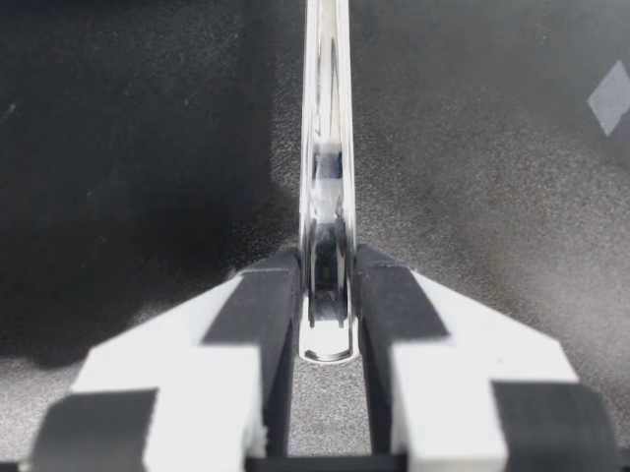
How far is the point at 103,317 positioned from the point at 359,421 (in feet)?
0.29

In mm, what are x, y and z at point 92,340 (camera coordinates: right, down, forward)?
(-61, 27, 157)

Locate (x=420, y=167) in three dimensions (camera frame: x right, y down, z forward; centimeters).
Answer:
(2.7, -2.0, 19.5)

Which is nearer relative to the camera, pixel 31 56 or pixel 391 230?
pixel 31 56

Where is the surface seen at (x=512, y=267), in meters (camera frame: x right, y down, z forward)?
(0.062, 0.012, 0.221)

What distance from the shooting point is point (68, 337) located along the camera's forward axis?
6.08 inches

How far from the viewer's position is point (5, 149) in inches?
5.55

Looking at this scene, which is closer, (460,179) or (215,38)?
(215,38)

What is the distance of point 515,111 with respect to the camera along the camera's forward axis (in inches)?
8.23

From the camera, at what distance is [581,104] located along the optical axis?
0.22 meters

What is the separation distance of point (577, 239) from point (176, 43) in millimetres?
160

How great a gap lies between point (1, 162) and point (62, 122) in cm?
1.6

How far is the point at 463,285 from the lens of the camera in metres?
0.21

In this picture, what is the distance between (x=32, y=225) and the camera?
14.6cm

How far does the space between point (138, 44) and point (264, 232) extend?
0.190 ft

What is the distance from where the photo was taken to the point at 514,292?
0.22 m

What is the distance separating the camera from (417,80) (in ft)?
0.62

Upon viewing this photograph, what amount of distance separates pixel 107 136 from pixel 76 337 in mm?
50

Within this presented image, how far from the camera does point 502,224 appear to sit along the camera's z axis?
21.6 cm

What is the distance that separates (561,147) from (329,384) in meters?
0.12

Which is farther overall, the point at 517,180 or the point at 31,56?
the point at 517,180
